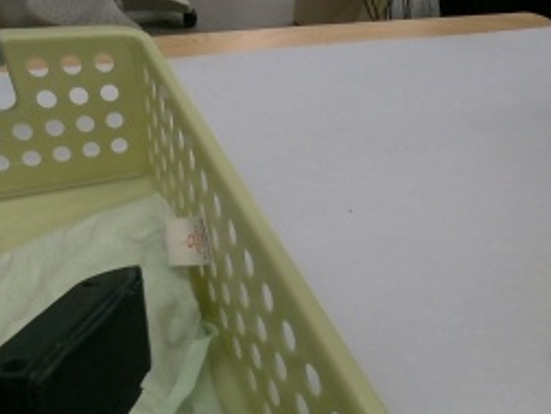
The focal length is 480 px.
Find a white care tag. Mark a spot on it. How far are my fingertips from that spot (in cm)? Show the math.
Where the fingertips would meet: pixel (340, 290), depth ≈ 11.4 cm
White care tag: pixel (184, 231), depth ≈ 19.8 cm
Forward = object depth - fingertip depth = 19.8 - 11.4 = 8.4 cm
Right of the fingertips ≈ -5.8 cm
Down from the fingertips ≈ -1.9 cm
Total distance = √(forward² + right² + down²) = √(8.4² + (-5.8)² + (-1.9)²) = 10.4 cm
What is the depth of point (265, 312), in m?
0.148
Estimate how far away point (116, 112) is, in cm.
25.6
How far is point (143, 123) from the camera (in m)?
0.260
